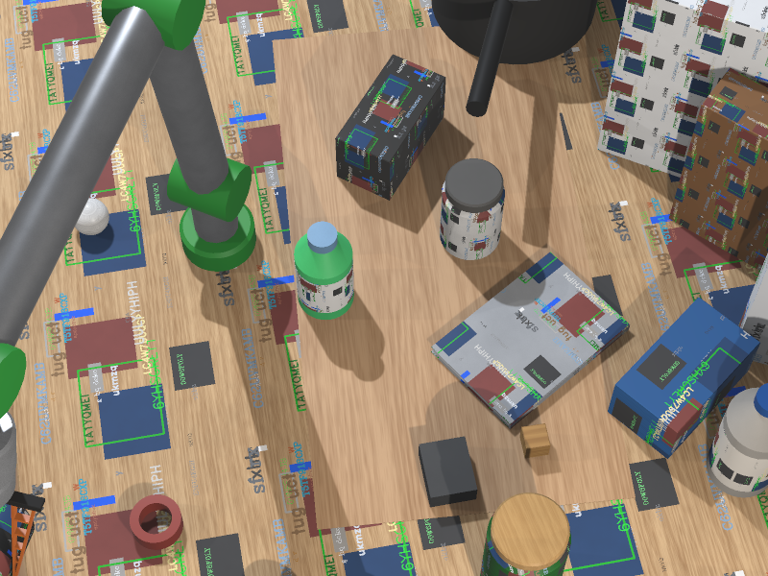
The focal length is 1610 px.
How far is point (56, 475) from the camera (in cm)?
159.7
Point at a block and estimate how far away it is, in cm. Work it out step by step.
Pixel: (535, 441)
Edges: (532, 426), (537, 456)
Apparent size = √((537 - 532)² + (456 - 426)²) = 30 px
Real size ≈ 3.1 cm
Distance from the camera = focal length × real size / apparent size = 1610 × 3.1 / 30 = 166.4 cm
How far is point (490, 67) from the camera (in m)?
1.68
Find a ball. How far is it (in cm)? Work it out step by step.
Pixel: (93, 218)
Edges: (86, 234), (102, 202)
Apparent size = √((102 - 86)² + (234 - 202)²) = 36 px
Real size ≈ 3.8 cm
Distance from the camera = focal length × real size / apparent size = 1610 × 3.8 / 36 = 169.9 cm
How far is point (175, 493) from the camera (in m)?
1.59
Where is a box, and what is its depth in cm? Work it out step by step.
Pixel: (390, 127)
Edges: (353, 183), (427, 69)
Apparent size = √((427 - 353)² + (183 - 69)²) = 136 px
Real size ≈ 14.7 cm
Distance from the camera = focal length × real size / apparent size = 1610 × 14.7 / 136 = 174.0 cm
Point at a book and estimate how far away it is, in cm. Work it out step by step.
Pixel: (530, 339)
Edges: (495, 295), (567, 381)
Apparent size = √((567 - 495)² + (381 - 295)²) = 112 px
Real size ≈ 12.1 cm
Distance from the camera = focal length × real size / apparent size = 1610 × 12.1 / 112 = 173.9 cm
